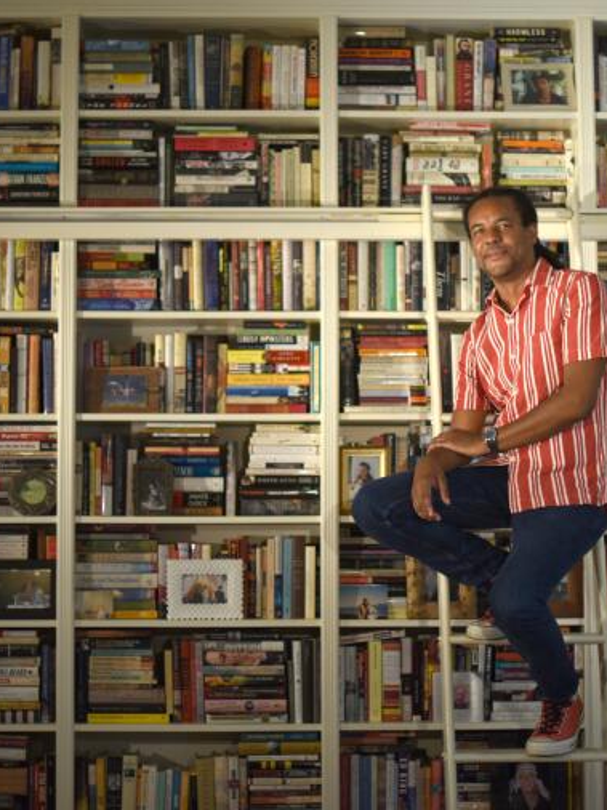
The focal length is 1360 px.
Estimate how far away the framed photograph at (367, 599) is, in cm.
432.0
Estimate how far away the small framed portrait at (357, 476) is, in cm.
436.7
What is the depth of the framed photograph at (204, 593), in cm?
429.7
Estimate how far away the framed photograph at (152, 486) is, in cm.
432.8
